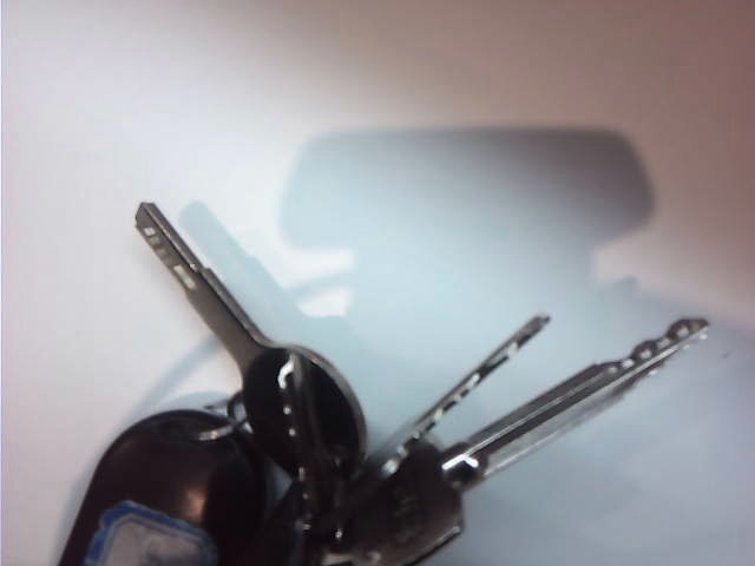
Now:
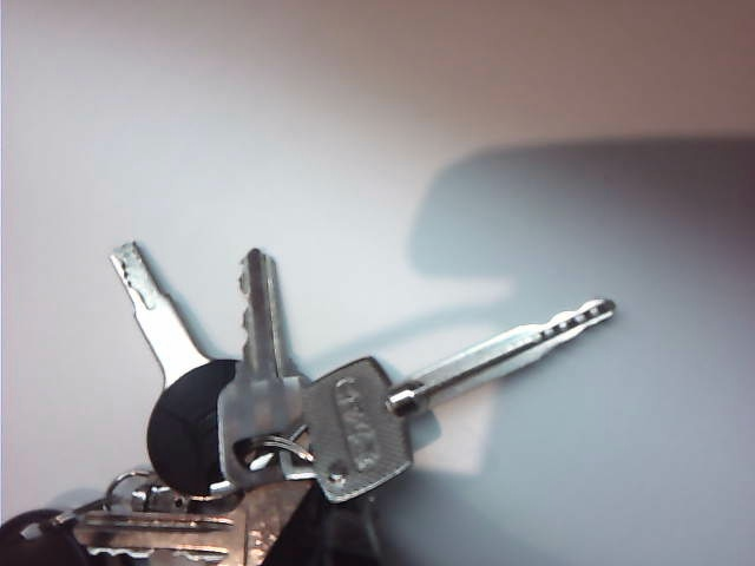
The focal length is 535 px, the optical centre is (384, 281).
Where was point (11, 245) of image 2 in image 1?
[2, 193]
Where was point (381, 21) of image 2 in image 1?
[424, 28]
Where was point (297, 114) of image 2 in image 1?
[339, 103]
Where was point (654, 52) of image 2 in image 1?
[651, 102]
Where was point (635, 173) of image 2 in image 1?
[630, 200]
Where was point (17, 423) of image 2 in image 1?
[13, 385]
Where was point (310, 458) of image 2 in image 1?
moved
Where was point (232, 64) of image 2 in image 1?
[272, 40]
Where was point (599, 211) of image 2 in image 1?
[602, 228]
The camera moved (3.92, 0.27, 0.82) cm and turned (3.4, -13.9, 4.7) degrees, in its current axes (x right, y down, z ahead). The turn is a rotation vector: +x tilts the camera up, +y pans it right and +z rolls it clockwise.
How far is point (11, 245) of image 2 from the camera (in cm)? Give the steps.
Same point in image 1: (2, 193)
Lens distortion: small
Corrected for the turn = (2, 193) rotated by (-3.4, 13.9, -4.7) degrees = (170, 257)
Parallax in x = 170 - 11 = 159 px
Pixels from centre = 170 - 384 = -214 px
Depth = (focal length * move right - pixels from centre * move ahead) / parallax = (535 * 3.92 - (-214) * 0.82) / 159 = (2097.2 - (-175.48)) / 159 = 2272.68 / 159 = 14.3 cm
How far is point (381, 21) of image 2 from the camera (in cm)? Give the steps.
Same point in image 1: (424, 28)
Lens distortion: small
Corrected for the turn = (424, 28) rotated by (-3.4, 13.9, -4.7) degrees = (536, 48)
Parallax in x = 536 - 381 = 155 px
Pixels from centre = 536 - 384 = 152 px
Depth = (focal length * move right - pixels from centre * move ahead) / parallax = (535 * 3.92 - 152 * 0.82) / 155 = (2097.2 - 124.64) / 155 = 1972.56 / 155 = 12.7 cm
